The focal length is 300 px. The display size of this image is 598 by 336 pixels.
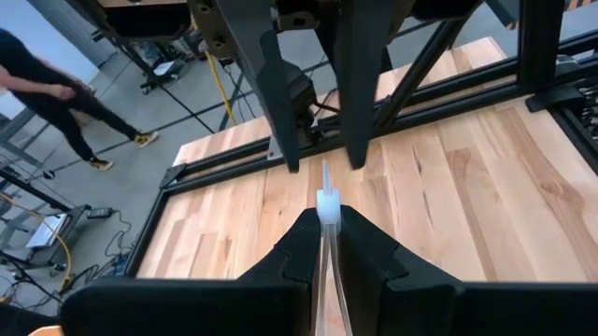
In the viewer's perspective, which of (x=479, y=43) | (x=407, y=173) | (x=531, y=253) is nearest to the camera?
(x=531, y=253)

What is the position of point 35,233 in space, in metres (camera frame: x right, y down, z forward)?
(-2.315, 0.547, 2.601)

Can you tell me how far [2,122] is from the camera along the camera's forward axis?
3306 millimetres

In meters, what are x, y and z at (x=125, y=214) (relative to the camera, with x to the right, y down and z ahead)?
(-1.431, 0.353, 2.449)

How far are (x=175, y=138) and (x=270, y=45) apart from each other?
310.4cm

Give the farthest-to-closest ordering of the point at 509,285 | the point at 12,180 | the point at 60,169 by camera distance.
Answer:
the point at 60,169
the point at 12,180
the point at 509,285

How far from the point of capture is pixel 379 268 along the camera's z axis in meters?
0.064

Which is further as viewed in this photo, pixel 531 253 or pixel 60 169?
pixel 60 169

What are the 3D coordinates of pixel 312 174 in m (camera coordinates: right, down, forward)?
(0.020, 0.006, 0.545)

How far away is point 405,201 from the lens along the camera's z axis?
0.429 meters

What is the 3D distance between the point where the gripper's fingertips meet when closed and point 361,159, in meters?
0.027

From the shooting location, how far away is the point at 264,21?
10.9 cm

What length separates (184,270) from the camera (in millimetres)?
534

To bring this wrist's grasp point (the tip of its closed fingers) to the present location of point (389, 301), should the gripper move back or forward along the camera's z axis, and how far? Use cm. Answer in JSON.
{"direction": "back", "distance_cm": 5.1}

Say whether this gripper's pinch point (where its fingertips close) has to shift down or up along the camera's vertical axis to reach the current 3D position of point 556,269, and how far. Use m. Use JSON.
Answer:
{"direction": "down", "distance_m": 0.081}

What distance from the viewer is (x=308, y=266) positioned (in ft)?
0.208

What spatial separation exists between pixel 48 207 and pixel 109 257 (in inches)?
50.05

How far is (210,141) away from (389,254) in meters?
0.761

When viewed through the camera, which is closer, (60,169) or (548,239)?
(548,239)

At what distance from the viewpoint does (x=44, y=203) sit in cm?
291.2

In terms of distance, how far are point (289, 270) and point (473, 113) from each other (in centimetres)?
50.8

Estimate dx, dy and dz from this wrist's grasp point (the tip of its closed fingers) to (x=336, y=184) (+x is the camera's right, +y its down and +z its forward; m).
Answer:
(0.049, 0.003, 0.396)

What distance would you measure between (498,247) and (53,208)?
349.5 centimetres

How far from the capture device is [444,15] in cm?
15.7

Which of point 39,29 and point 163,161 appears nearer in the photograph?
point 163,161

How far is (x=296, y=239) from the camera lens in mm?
77

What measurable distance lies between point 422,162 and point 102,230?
2.738 metres
